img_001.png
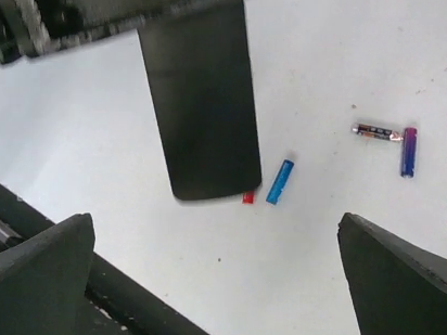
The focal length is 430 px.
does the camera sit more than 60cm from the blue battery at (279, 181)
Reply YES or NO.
NO
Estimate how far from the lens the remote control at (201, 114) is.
Approx. 16.0cm
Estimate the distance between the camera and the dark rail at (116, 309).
Approx. 42.5cm
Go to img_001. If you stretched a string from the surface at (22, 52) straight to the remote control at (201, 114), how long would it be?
Approx. 6.4cm
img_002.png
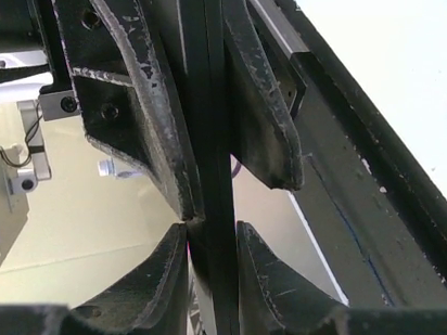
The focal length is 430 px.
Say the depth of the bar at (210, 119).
Approx. 9.7cm
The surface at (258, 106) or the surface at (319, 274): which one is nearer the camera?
The surface at (258, 106)
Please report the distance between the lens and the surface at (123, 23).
Approx. 9.4cm
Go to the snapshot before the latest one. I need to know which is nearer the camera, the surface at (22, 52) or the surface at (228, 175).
The surface at (22, 52)
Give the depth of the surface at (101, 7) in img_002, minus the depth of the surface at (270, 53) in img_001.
-33.5cm
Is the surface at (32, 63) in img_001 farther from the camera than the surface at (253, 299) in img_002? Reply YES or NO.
YES
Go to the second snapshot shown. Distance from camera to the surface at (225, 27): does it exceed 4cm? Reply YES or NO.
YES
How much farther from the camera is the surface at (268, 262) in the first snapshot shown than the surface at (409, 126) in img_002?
8.6cm
